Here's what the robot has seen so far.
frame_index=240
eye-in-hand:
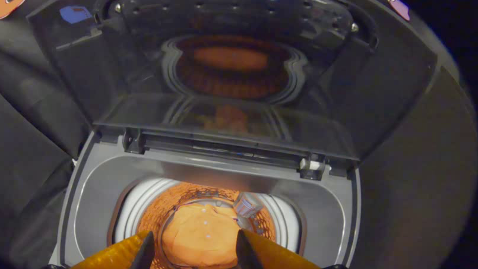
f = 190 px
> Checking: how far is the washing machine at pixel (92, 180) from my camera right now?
The camera's distance to the washing machine at pixel (92, 180) comes out to 18.0 centimetres.
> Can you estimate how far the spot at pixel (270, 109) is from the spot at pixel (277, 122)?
Taking depth into account, the spot at pixel (277, 122) and the spot at pixel (270, 109) are 1.9 centimetres apart.
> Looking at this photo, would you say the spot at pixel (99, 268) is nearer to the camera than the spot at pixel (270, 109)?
yes
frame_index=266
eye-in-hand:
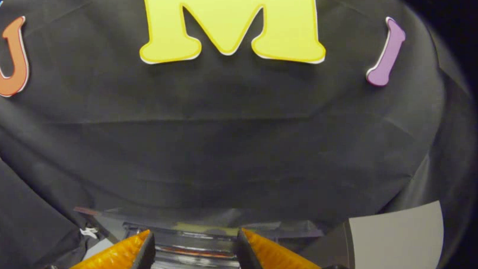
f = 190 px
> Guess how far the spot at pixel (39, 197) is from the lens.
The estimated depth of the spot at pixel (39, 197) from the camera is 47.2 centimetres.
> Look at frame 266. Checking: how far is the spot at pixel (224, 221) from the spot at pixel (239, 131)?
A straight line from the spot at pixel (224, 221) to the spot at pixel (239, 131) would be 63.0 centimetres long.
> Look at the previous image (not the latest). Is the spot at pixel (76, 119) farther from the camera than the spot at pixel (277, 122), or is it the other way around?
Of the spot at pixel (76, 119) and the spot at pixel (277, 122), the more remote from the camera is the spot at pixel (76, 119).
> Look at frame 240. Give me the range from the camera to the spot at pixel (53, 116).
The spot at pixel (53, 116) has a depth from the camera of 53.4 centimetres.
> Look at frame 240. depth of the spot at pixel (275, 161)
The image puts the spot at pixel (275, 161) at a depth of 21.2 centimetres.
